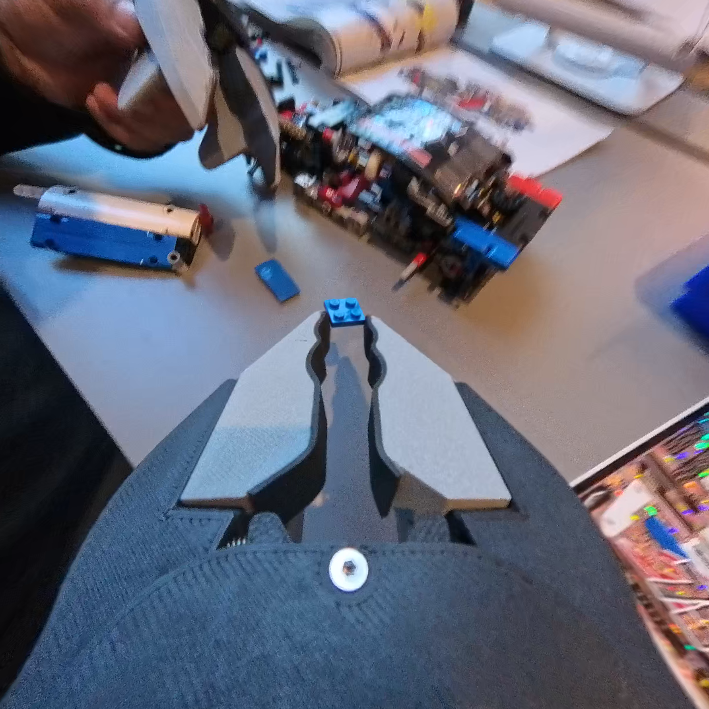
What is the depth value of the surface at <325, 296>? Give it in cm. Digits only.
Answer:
22.3
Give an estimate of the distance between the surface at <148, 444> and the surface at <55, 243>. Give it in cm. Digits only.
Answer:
15.2
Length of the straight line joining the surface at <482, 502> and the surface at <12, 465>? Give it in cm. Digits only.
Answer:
20.5
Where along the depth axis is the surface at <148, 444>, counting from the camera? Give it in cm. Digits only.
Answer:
16.7
